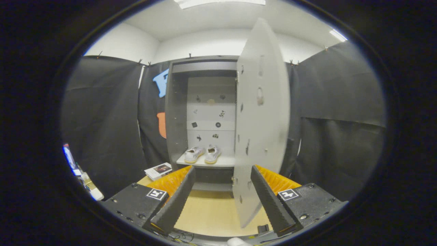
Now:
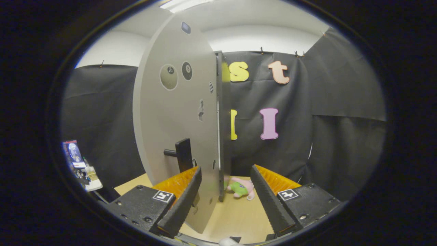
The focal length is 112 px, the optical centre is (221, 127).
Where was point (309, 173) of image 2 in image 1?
[299, 167]
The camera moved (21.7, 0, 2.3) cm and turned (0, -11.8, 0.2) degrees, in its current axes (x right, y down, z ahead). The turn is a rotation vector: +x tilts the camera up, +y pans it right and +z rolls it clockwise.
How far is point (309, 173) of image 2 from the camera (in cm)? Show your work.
Same point in image 1: (299, 167)
Lens distortion: too large to triangulate
Depth ~ 75.8 cm
